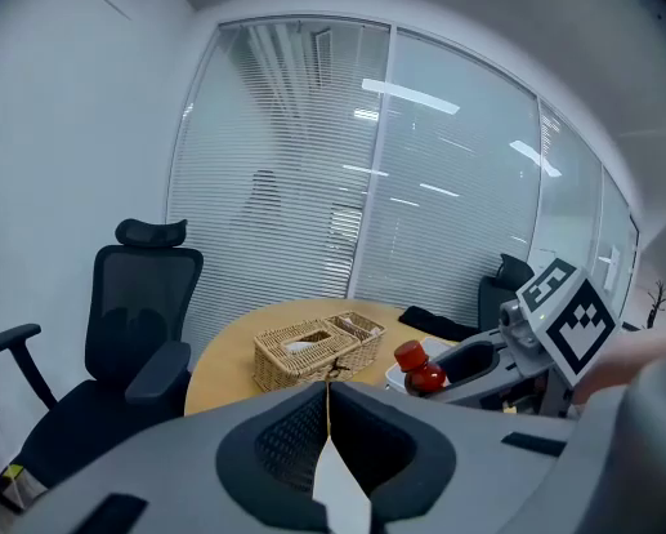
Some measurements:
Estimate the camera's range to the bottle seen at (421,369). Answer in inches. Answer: 6.5
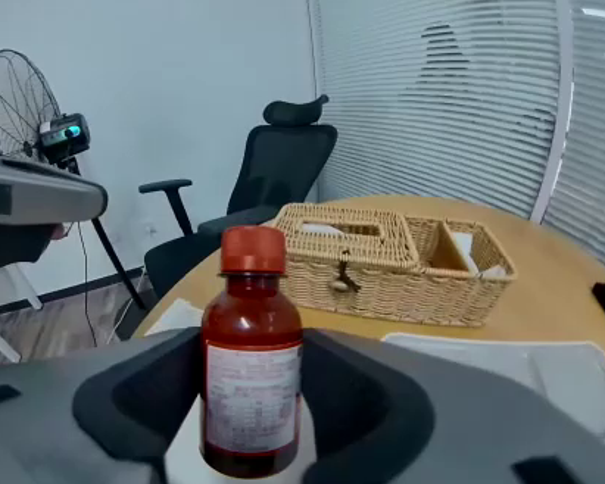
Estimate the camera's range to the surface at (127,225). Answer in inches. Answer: 43.5
